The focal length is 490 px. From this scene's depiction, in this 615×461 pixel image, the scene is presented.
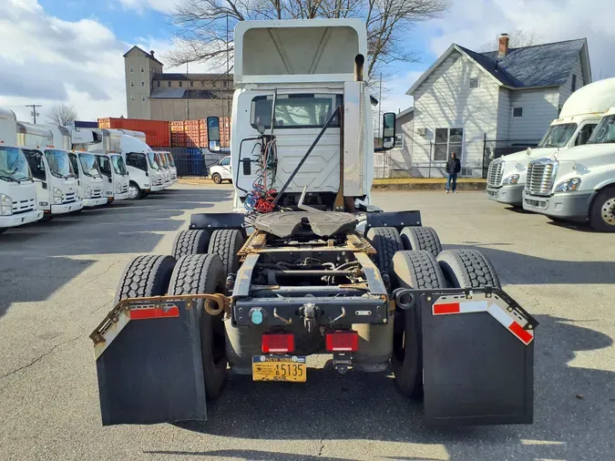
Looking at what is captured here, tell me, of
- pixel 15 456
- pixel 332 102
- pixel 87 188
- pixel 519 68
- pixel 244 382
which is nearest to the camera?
pixel 15 456

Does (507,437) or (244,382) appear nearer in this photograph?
(507,437)

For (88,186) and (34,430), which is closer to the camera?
(34,430)

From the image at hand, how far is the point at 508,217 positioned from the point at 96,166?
43.9 ft

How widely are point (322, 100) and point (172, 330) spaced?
4360 mm

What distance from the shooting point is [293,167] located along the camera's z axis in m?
6.55

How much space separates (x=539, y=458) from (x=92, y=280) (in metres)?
6.31

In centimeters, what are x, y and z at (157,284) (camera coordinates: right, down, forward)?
(-108, 39, 354)

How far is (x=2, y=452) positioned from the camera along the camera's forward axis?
3037 millimetres

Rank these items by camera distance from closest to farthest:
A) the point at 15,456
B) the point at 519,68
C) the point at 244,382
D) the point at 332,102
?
1. the point at 15,456
2. the point at 244,382
3. the point at 332,102
4. the point at 519,68

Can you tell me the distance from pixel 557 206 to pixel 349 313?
977cm

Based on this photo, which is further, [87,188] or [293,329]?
[87,188]

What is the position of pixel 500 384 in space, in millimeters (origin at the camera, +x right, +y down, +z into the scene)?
(1179, 943, 3008)

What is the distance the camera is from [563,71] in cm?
2534

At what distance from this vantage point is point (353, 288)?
323 cm

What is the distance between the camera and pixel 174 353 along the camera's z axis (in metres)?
3.04

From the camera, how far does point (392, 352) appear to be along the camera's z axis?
3.42 meters

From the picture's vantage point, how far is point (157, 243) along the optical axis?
10.3m

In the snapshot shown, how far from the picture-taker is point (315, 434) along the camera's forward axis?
323 cm

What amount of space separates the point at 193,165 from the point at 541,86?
80.9 feet

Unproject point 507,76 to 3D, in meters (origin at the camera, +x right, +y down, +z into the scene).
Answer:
(11.07, -8.57, 27.34)

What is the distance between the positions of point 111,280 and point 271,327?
4.88 meters

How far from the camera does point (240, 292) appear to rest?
3.09 m
